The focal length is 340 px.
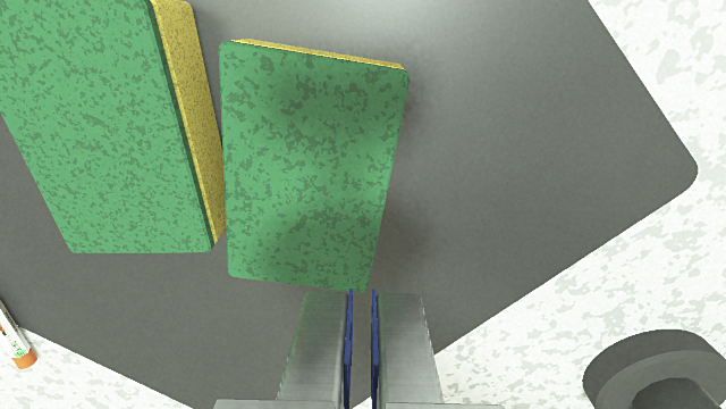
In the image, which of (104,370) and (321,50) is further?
(104,370)

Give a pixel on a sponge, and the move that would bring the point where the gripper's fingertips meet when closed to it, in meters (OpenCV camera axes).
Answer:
(306,160), offset (-0.024, -0.054, 0.042)

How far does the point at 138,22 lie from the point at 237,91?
0.037 metres

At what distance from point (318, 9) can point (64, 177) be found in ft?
0.428

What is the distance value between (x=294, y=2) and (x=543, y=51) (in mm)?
113

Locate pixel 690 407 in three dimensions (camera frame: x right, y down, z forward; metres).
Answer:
(0.203, 0.125, 0.211)

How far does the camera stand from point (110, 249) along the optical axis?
163 mm

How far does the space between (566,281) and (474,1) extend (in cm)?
17.3

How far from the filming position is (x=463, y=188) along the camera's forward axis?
0.613 feet

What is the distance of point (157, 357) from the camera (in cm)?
25.4

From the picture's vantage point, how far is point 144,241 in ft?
0.527

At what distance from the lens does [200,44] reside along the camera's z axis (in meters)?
0.155

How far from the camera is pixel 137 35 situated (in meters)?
0.120

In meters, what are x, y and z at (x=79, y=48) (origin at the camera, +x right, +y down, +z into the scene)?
(-0.101, -0.056, 0.122)

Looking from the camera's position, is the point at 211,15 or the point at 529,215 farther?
the point at 529,215

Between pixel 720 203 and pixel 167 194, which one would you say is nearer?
pixel 167 194

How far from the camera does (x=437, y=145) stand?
176 mm

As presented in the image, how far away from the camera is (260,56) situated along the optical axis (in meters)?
0.130
